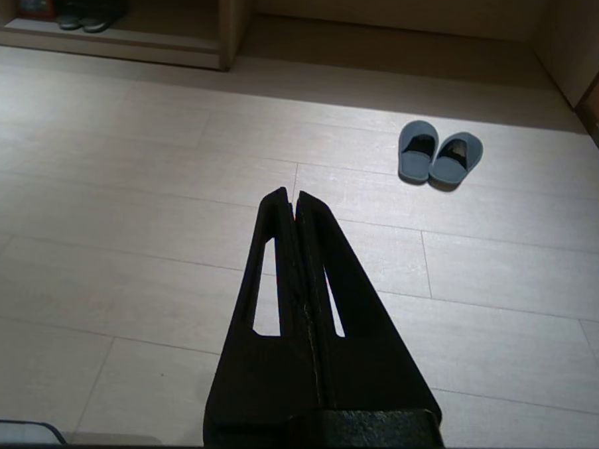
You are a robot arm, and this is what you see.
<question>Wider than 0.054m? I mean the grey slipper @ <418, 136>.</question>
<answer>yep</answer>
